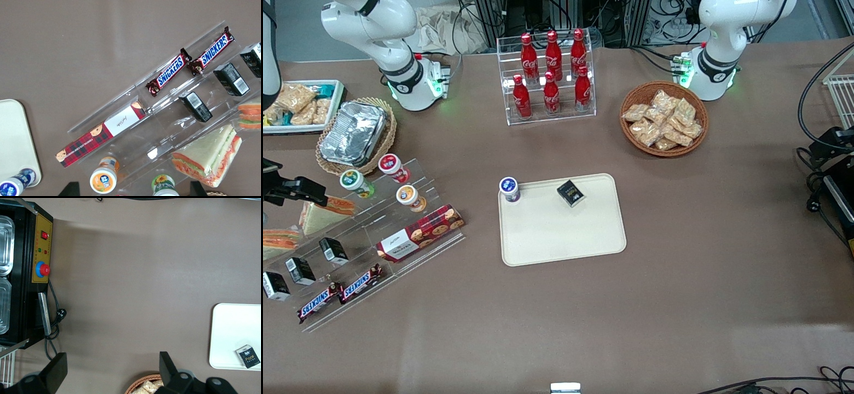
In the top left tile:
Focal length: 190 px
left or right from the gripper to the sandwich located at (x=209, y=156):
right
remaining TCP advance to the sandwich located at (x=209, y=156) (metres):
0.171
